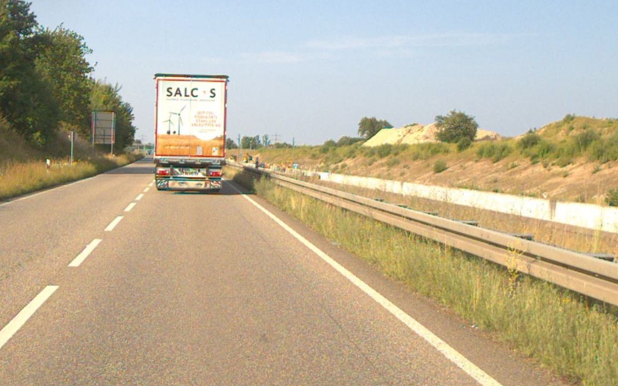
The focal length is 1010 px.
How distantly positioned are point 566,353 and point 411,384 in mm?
1154

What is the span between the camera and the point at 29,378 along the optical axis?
683 cm

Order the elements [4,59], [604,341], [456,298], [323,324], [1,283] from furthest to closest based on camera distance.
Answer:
[4,59] > [1,283] > [456,298] > [323,324] > [604,341]

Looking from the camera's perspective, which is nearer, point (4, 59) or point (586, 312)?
point (586, 312)

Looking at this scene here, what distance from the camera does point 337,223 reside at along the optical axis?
1930 cm

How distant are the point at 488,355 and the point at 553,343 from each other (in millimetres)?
715

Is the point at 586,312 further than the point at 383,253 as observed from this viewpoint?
No

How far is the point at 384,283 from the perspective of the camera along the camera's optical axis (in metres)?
12.4

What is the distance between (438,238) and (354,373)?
4137mm

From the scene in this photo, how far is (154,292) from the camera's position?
1122 centimetres

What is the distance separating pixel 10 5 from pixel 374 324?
54544 millimetres

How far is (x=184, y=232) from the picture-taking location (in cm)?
1954

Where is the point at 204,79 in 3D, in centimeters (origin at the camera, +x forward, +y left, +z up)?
(3455, 360, 372)

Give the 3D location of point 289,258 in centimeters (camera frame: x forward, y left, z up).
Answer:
(1514, 29, -93)

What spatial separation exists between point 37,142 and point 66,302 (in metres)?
59.6

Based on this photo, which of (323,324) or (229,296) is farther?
(229,296)

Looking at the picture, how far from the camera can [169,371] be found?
23.4 ft

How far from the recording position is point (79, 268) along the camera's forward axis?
1317cm

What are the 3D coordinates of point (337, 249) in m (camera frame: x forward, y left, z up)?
(16.83, -0.46, -0.88)

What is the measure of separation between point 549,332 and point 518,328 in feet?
2.36

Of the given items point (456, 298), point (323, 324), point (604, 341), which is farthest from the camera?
point (456, 298)

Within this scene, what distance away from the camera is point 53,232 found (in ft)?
62.2

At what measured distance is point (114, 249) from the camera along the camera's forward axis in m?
15.7
